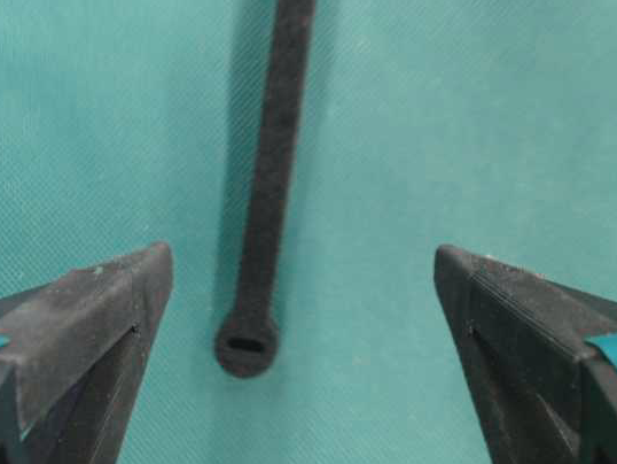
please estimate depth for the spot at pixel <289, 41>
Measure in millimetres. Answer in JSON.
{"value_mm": 175}
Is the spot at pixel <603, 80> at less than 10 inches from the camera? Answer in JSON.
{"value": true}
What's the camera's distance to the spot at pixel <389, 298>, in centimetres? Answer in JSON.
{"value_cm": 18.4}
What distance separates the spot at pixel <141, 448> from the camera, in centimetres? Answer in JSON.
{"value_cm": 17.9}
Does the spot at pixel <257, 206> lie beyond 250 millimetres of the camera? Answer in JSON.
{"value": false}
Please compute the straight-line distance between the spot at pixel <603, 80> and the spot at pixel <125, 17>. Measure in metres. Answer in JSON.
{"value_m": 0.122}
